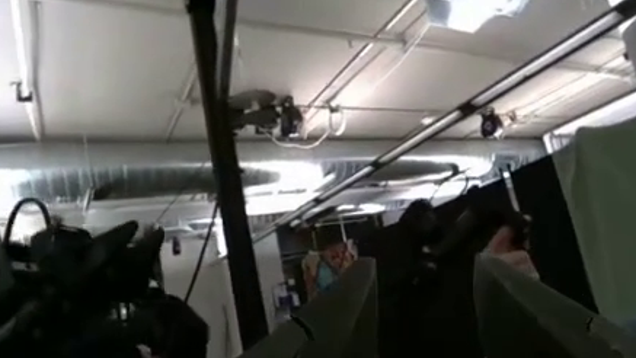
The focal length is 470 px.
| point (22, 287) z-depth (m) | 0.45 |
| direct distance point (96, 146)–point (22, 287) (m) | 4.15 |
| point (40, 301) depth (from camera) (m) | 0.46 |
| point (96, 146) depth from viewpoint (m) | 4.26 |
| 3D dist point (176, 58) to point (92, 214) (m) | 2.09 |
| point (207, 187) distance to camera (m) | 4.79 |
